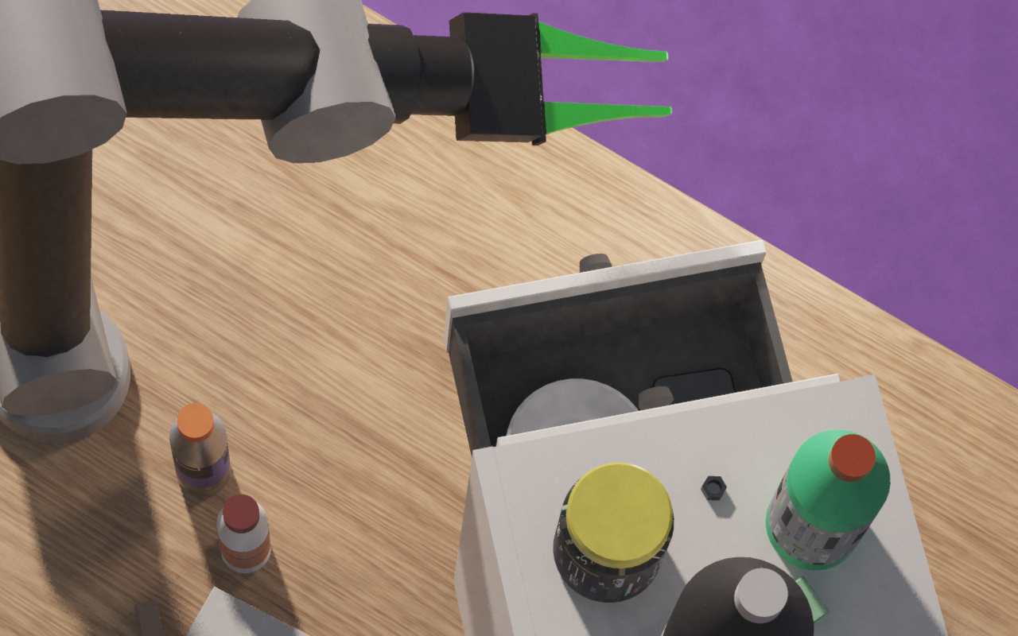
(1) How far off is the nut at (716, 481) from whoever took this picture, in feet? Answer in JSON.
Solution: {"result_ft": 6.3}
(2) How far off is the bottle at (243, 534) from whoever took this picture, in feet? Answer in JSON.
Solution: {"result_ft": 7.1}
(3) How far off is the spot at (752, 49) from whoever took this picture, in feet? Answer in JSON.
Solution: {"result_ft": 10.7}
